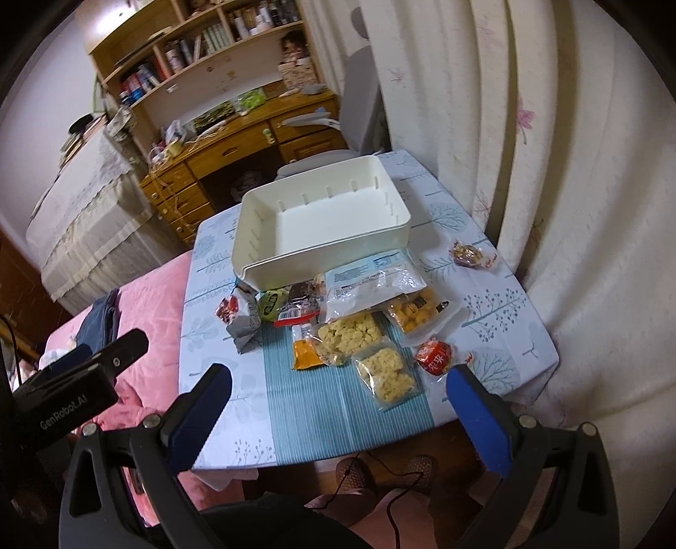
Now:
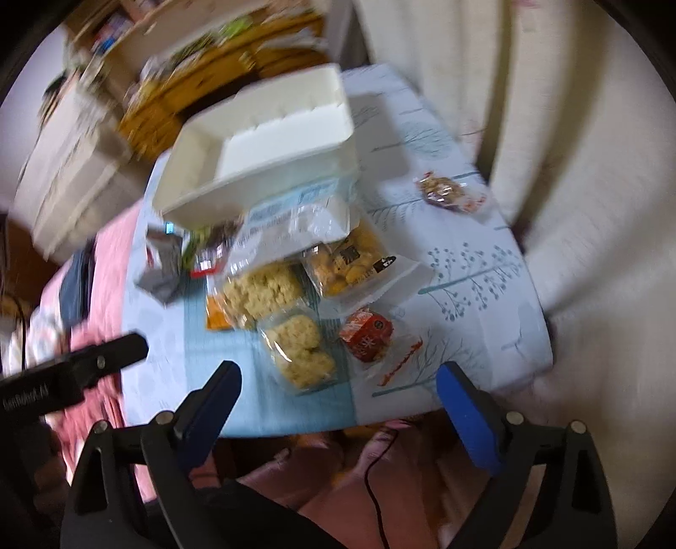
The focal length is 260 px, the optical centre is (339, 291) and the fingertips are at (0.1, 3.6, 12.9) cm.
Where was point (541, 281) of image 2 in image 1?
[541, 306]
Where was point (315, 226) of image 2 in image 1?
[398, 282]
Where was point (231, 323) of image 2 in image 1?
[324, 360]
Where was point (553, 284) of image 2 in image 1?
[549, 306]
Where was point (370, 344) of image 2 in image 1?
[441, 360]
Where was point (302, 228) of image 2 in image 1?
[388, 284]
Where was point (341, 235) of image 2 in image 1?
[419, 287]
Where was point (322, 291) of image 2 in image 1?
[402, 329]
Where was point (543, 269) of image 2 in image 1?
[541, 297]
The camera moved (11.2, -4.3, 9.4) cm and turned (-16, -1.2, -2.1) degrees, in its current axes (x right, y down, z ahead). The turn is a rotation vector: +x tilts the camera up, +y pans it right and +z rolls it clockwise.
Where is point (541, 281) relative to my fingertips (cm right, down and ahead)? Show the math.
Same point in image 1: (541, 306)
Lens distortion: too large to triangulate
Depth ≈ 22.2 cm
Right of the camera ≈ 22.3 cm
Down from the camera ≈ -1.1 cm
From the fingertips = (right, down, depth) - fingertips = (22.3, -1.1, 22.2) - (0.1, 3.6, 12.9) = (22.2, -4.7, 9.3) cm
Would closing now pinch that exact spot? no
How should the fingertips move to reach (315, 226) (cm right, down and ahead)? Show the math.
Same point in image 1: (398, 282)
Lens distortion: small
With the camera's turn undone = (398, 282) rotated by (16, 1.2, 2.1) degrees = (409, 209)
Parallax in x = 409 - 315 = 94 px
Pixels from centre = 409 - 339 = 70 px
Depth = (focal length × move right - pixels from centre × move ahead) / parallax = (260 × 11.2 - 70 × 9.4) / 94 = (2912 - 658) / 94 = 2254 / 94 = 24.0 cm
Right of the camera = (x - centre x) × depth / focal length = (315 - 339) × 24.0 / 260 = -2.2 cm
Down from the camera = (y - centre y) × depth / focal length = (226 - 291) × 24.0 / 260 = -6.0 cm
From the fingertips = (right, down, depth) - fingertips = (-2.2, -6.0, 24.0) - (0.1, 3.6, 12.9) = (-2.3, -9.6, 11.1) cm
Would closing now pinch that exact spot? no
